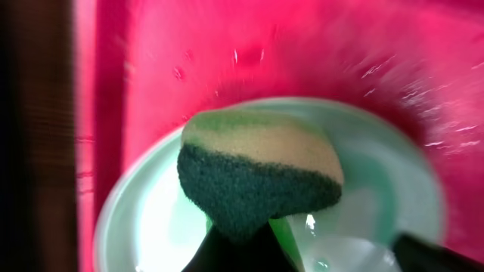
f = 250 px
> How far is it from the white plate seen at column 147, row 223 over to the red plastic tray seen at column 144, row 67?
approximately 84 mm
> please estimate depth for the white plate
approximately 136 mm
